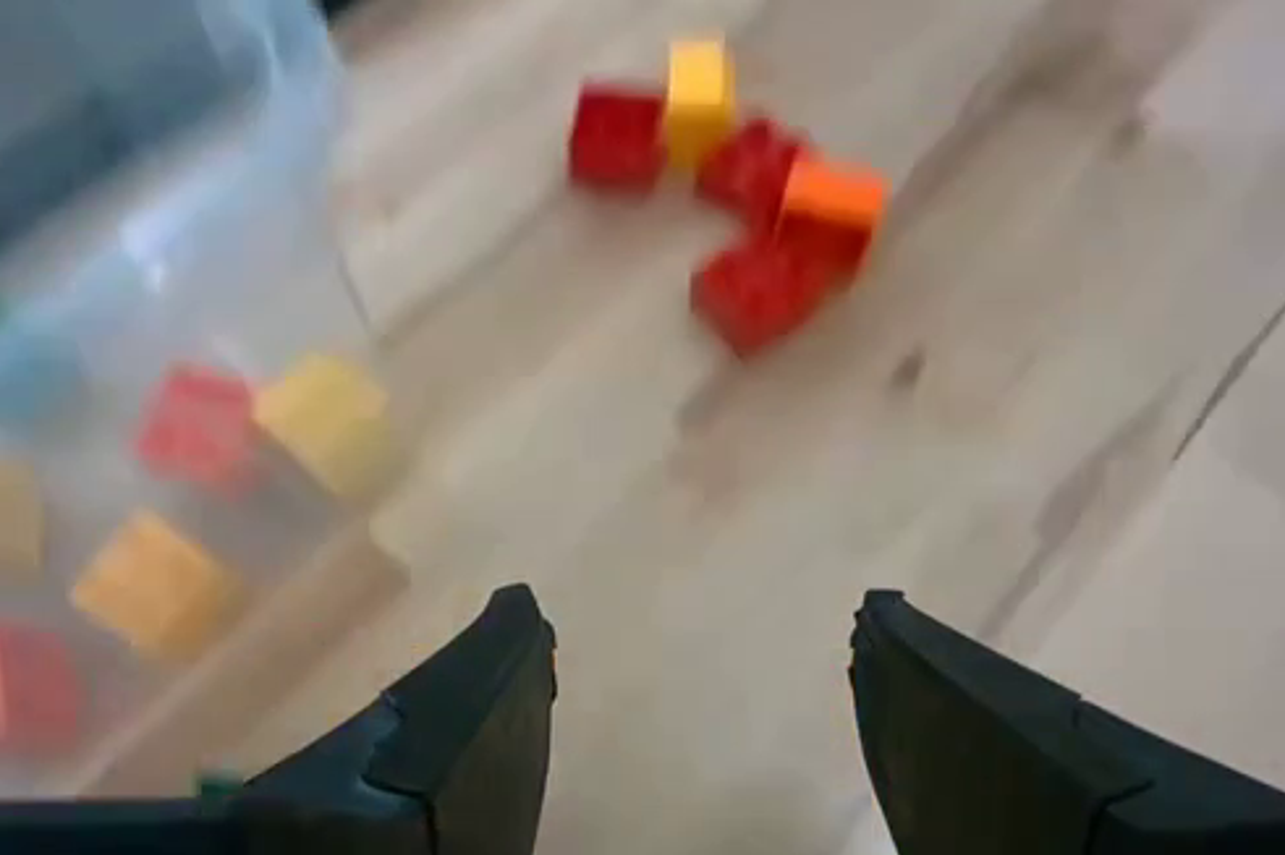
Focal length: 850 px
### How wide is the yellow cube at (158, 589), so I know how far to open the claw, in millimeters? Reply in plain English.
To grasp the yellow cube at (158, 589), the gripper must open about 41 mm.

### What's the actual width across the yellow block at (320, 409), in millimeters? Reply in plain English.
The span of the yellow block at (320, 409) from edge to edge is 43 mm.

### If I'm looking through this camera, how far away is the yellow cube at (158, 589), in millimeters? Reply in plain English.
The distance between the lens and the yellow cube at (158, 589) is 241 mm.

